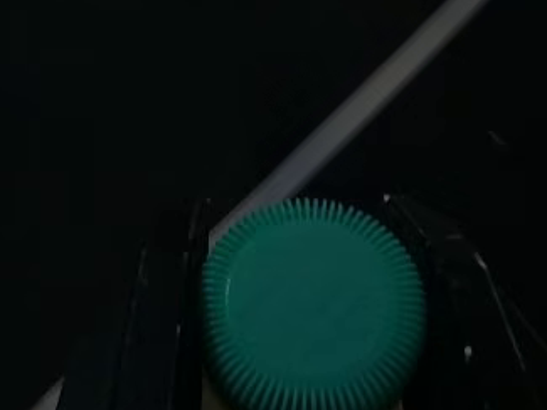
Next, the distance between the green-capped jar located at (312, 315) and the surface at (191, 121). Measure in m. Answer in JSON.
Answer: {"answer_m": 0.82}
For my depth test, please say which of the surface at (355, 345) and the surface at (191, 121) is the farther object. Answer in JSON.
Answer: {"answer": "surface at (191, 121)"}
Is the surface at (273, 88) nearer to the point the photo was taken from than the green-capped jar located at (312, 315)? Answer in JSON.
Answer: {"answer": false}
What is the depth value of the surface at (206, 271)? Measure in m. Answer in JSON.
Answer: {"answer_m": 0.08}
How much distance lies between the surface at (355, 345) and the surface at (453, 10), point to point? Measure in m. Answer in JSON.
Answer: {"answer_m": 0.91}
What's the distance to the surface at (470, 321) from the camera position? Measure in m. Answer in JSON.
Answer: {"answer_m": 0.08}
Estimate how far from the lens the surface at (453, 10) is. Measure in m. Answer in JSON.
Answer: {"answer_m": 0.92}
